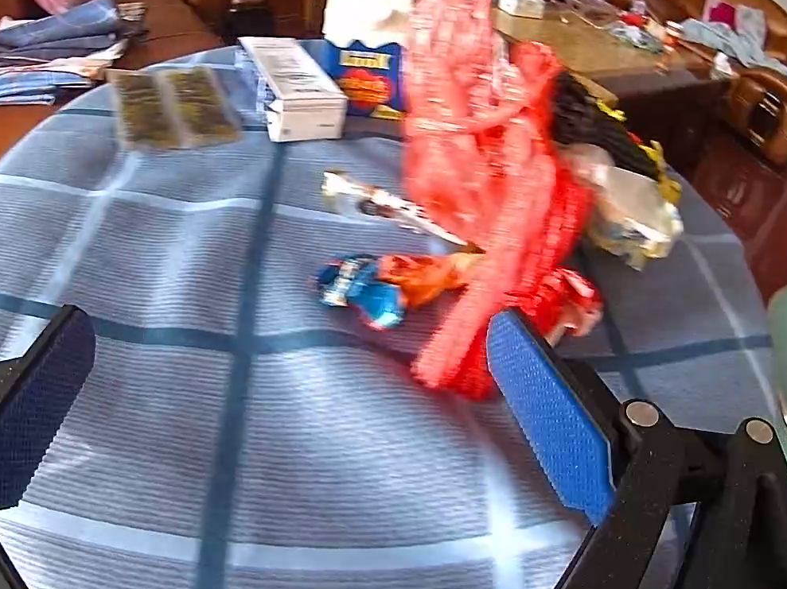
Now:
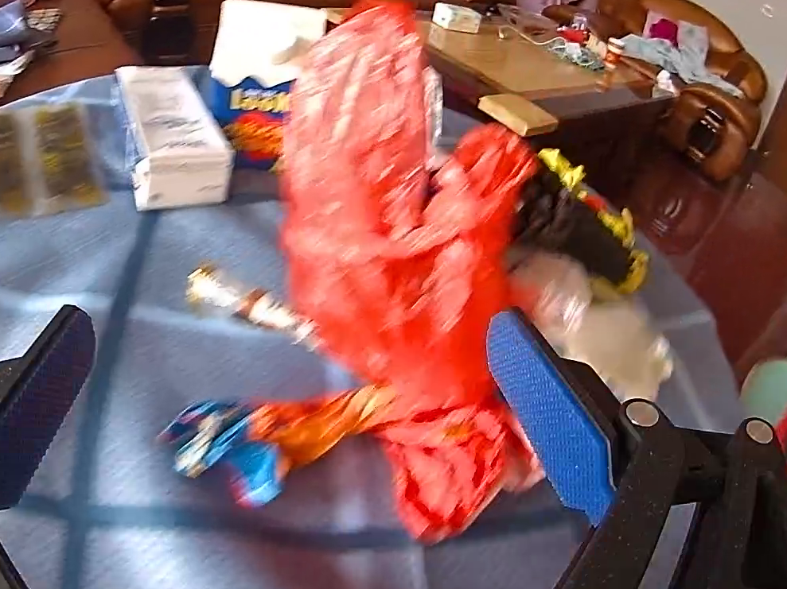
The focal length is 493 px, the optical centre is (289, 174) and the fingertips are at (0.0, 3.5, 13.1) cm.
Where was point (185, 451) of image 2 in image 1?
[330, 288]
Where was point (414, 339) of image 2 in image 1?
[495, 192]
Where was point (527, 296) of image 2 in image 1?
[567, 164]
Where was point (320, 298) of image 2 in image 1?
[429, 167]
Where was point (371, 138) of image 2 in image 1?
[460, 56]
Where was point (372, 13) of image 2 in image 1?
out of view
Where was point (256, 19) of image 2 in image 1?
out of view
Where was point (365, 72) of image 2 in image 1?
[455, 15]
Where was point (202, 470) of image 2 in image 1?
[343, 303]
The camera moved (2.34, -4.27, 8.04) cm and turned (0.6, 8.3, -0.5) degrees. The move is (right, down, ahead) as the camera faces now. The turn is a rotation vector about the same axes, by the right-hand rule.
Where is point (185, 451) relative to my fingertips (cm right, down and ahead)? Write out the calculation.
Match in image 1: (330, 288)
Lens distortion: too large to triangulate
Depth ≈ 15.8 cm
Right of the camera ≈ -3.8 cm
Down from the camera ≈ 10.3 cm
Offset = (right, down, depth) - fingertips = (-3.8, 10.3, 15.8) - (0.0, 3.5, 13.1) = (-3.8, 6.8, 2.7) cm
If I closed now, would that point be between the fingertips? no
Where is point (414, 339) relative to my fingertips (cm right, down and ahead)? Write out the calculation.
Match in image 1: (495, 192)
Lens distortion: small
Corrected for the turn = (495, 192) rotated by (-0.6, -8.3, 0.5) degrees = (415, 198)
Parallax in y = 198 - 339 = -141 px
Pixels from centre = 198 - 174 = 24 px
Depth = (focal length * move down - pixels from centre * move ahead) / parallax = (493 * (-4.27) - 24 * 8.04) / (-141) = (-2105.11 - 192.96) / (-141) = -2298.07 / (-141) = 16.3 cm
Right of the camera ≈ 4.4 cm
Down from the camera ≈ 5.8 cm
Offset = (right, down, depth) - fingertips = (4.4, 5.8, 16.3) - (0.0, 3.5, 13.1) = (4.4, 2.3, 3.2) cm
If I closed now, would that point be between the fingertips? no
